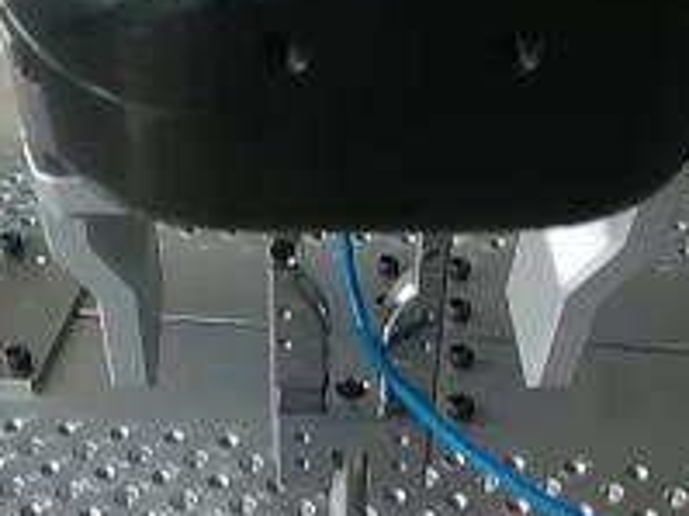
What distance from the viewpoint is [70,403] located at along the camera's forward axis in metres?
0.386

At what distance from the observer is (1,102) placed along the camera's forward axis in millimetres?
601

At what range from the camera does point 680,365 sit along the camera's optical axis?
0.410 m

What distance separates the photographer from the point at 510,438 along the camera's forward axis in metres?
0.375

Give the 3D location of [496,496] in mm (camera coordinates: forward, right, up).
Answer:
(350, 50, -79)

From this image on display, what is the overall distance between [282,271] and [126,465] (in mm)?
194

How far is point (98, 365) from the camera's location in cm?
40.5

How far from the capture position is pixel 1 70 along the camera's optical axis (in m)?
0.636

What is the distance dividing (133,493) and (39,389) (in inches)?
2.69

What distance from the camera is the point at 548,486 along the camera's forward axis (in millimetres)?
358

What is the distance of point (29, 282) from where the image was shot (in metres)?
0.443

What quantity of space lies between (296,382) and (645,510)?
7.49 inches

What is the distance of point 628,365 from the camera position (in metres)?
0.409

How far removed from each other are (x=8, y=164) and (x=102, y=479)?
0.790ft

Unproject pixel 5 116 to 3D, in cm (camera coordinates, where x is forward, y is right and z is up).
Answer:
(58.7, -19.1, 8.0)

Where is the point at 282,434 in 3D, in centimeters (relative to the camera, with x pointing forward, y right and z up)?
(20.5, -1.2, -3.5)

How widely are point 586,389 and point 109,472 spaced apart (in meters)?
0.178
